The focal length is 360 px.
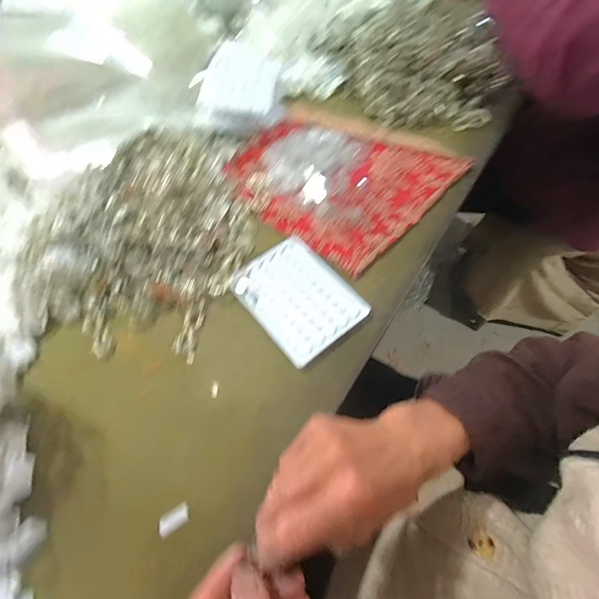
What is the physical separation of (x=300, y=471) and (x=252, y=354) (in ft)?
0.458

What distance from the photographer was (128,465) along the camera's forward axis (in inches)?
12.18

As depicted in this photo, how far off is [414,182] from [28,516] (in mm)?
515

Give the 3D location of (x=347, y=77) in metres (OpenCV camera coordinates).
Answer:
(0.075, -0.347, 0.556)

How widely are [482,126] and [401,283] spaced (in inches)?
24.57

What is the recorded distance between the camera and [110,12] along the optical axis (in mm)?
551

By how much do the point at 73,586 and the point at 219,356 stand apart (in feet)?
0.657

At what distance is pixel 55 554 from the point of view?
27.6cm

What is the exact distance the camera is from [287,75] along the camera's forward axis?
560mm

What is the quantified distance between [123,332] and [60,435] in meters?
0.105

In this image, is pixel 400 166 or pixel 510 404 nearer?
pixel 510 404

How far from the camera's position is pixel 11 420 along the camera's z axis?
0.307 m

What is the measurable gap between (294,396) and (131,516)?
0.164m

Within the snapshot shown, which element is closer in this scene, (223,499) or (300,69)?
(223,499)

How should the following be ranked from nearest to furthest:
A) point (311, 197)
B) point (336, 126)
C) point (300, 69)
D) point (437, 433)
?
1. point (437, 433)
2. point (311, 197)
3. point (336, 126)
4. point (300, 69)

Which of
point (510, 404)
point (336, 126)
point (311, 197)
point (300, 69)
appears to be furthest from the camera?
point (300, 69)

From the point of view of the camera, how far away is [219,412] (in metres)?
0.324

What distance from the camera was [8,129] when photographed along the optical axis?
16.54 inches

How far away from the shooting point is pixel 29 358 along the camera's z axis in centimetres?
35.0

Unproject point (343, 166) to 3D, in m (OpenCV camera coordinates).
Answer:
(0.058, -0.174, 0.464)

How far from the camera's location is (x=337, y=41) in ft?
1.979

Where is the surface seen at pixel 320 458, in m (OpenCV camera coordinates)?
(0.013, 0.101, 0.225)

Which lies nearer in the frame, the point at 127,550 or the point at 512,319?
the point at 127,550
